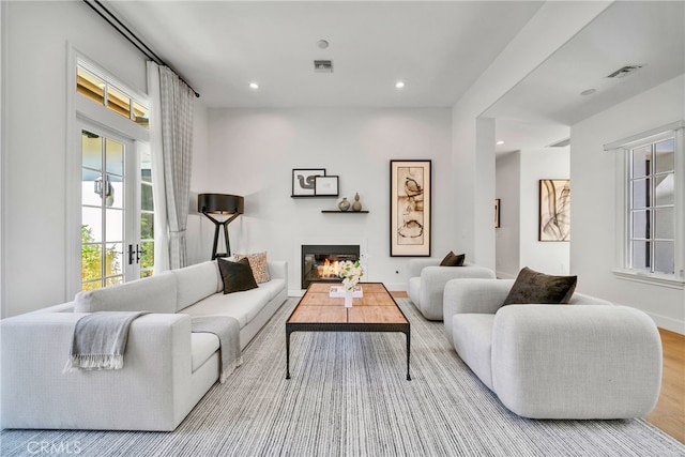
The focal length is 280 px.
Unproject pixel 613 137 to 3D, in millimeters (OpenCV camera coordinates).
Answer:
(3470, -1163, 3594)

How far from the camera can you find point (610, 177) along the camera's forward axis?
366 centimetres

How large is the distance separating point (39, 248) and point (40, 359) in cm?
110

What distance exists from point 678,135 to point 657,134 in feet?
0.59

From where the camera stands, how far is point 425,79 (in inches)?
153

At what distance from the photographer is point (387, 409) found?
1.70 m

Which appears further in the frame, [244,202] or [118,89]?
[244,202]

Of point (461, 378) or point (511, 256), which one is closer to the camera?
point (461, 378)

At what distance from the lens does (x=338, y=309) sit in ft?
7.78

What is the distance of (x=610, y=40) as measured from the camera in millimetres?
2264

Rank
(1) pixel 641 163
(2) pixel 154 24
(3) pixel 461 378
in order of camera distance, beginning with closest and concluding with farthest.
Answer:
(3) pixel 461 378 → (2) pixel 154 24 → (1) pixel 641 163

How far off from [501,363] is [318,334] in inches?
69.0

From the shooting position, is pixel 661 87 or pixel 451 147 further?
pixel 451 147

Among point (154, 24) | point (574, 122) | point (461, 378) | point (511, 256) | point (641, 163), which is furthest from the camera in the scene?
point (511, 256)

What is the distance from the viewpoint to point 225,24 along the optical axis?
2.82m

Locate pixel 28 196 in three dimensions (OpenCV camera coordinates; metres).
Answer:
(-2.28, -0.23, 2.04)

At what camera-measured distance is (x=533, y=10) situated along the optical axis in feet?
8.54

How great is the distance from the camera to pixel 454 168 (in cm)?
477

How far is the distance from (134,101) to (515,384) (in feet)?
14.6

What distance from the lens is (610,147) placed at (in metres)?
3.59

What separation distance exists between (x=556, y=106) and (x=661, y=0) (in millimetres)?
1837

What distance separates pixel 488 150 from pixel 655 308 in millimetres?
2607

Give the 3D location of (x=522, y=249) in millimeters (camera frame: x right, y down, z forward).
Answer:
(3783, 449, 5895)
